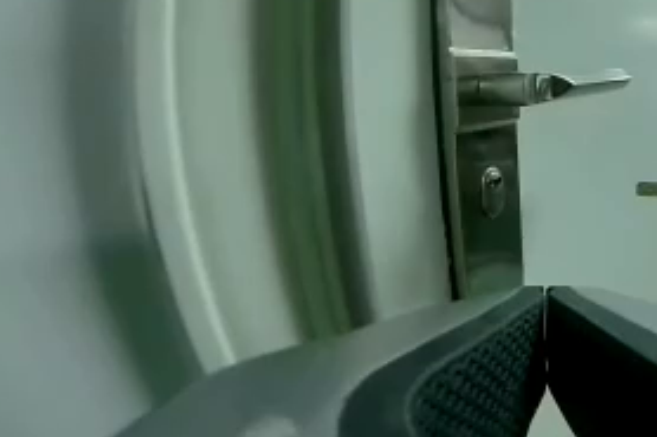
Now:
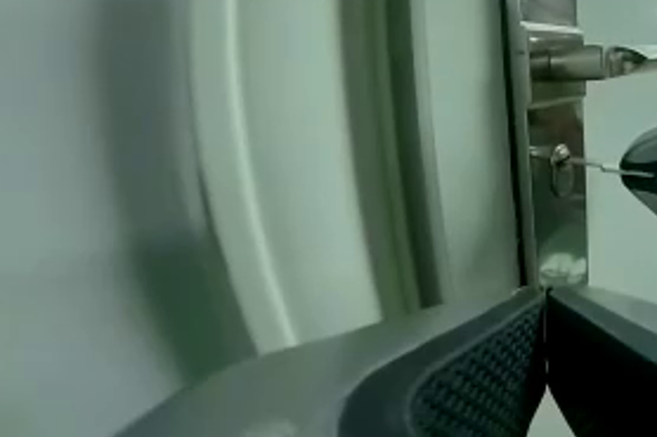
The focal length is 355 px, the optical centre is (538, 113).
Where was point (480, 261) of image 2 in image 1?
[409, 279]
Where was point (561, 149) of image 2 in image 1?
[492, 171]
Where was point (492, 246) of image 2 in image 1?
[420, 266]
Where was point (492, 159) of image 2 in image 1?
[420, 180]
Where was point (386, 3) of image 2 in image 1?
[315, 30]
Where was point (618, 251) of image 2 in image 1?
[559, 269]
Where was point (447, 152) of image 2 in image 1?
[373, 173]
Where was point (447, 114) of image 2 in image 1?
[373, 137]
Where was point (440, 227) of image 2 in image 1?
[365, 245]
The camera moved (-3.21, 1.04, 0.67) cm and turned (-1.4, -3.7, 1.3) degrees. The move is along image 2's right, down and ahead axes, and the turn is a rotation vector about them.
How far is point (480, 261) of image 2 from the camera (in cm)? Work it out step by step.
Same point in image 1: (409, 279)
Lens distortion: too large to triangulate
Depth: about 21.3 cm
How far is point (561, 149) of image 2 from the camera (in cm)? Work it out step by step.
Same point in image 1: (492, 171)
Lens distortion: small
With the camera's turn undone = (492, 171) rotated by (1.4, 3.7, -1.3) degrees = (516, 163)
Disparity in x = 516 - 561 = -45 px
Pixels from centre = 516 - 538 = -22 px
Depth = (focal length * move right - pixels from centre * move ahead) / disparity = (355 * (-3.21) - (-22) * 0.67) / (-45) = (-1139.55 - (-14.74)) / (-45) = -1124.81 / (-45) = 25.0 cm
